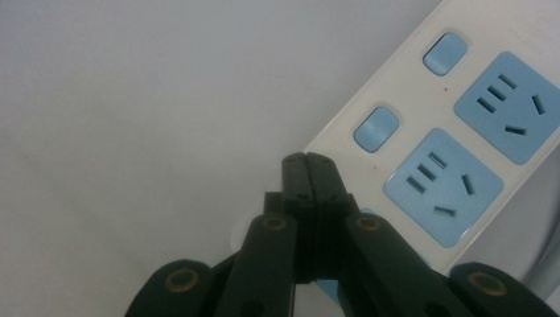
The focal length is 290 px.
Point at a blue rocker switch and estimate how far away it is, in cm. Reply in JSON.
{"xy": [375, 127], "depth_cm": 11.3}
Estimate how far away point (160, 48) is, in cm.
15.1
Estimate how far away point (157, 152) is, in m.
0.145
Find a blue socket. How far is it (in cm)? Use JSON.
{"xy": [443, 186], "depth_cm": 10.9}
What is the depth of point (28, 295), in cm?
13.9
